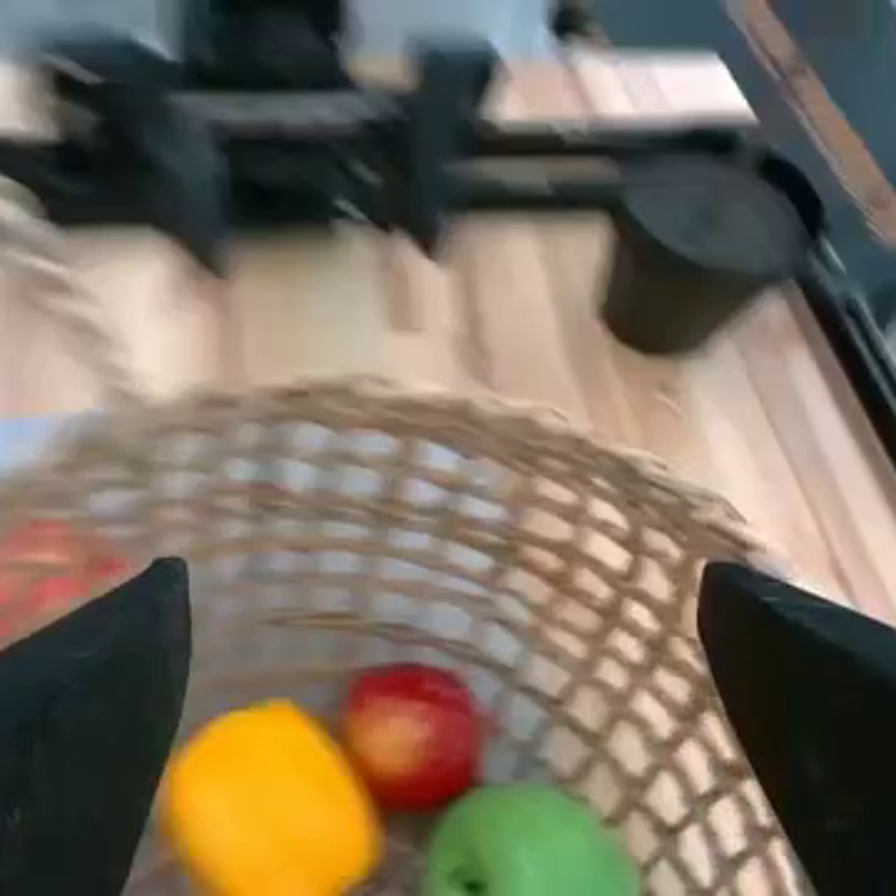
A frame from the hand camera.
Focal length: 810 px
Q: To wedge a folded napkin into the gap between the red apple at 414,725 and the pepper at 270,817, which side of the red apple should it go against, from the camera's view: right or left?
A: left
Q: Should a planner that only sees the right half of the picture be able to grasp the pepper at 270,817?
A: no
